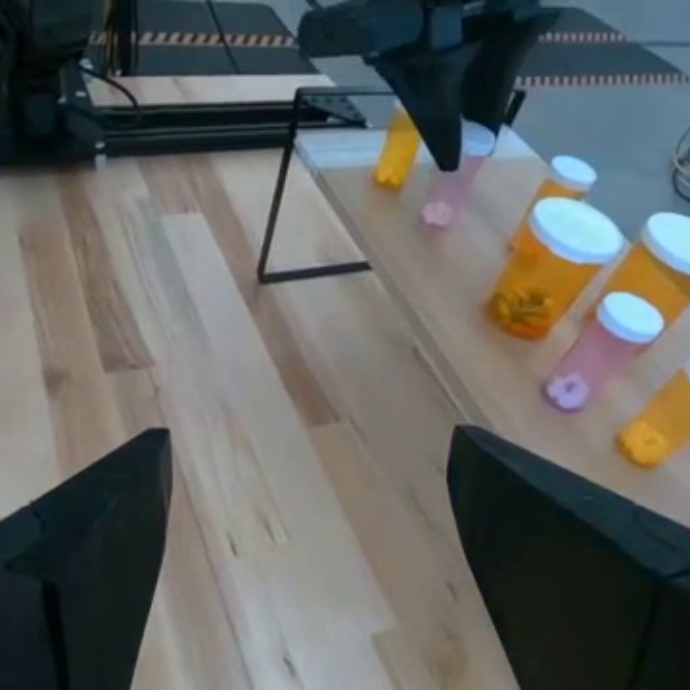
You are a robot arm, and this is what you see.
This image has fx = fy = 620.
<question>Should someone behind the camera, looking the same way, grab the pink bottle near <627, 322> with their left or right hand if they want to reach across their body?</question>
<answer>left</answer>
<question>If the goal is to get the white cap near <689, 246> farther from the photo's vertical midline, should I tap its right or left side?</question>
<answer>left</answer>
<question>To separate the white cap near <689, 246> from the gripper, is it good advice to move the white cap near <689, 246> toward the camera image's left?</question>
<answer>no</answer>
